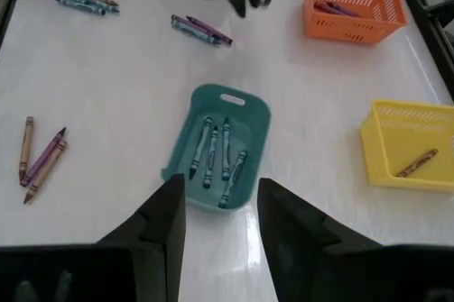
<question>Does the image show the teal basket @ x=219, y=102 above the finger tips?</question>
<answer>yes</answer>
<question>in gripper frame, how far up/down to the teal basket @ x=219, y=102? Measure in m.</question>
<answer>down by 0.034 metres</answer>
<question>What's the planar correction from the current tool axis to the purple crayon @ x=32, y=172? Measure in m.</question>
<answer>left by 0.222 metres / down by 0.111 metres</answer>
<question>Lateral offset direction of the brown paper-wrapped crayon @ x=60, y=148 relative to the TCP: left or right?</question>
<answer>left</answer>
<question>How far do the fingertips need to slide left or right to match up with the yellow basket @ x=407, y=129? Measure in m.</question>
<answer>right by 0.300 metres</answer>
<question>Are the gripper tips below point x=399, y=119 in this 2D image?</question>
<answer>yes</answer>
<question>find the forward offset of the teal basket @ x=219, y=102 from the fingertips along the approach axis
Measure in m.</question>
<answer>0.301 metres</answer>
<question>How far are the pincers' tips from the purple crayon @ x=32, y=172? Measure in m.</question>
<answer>0.344 metres</answer>
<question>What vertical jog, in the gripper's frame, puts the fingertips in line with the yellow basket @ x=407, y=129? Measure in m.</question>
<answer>down by 0.076 metres</answer>
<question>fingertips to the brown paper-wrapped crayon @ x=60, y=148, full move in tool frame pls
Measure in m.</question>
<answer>left by 0.194 metres / down by 0.089 metres / forward by 0.265 metres</answer>
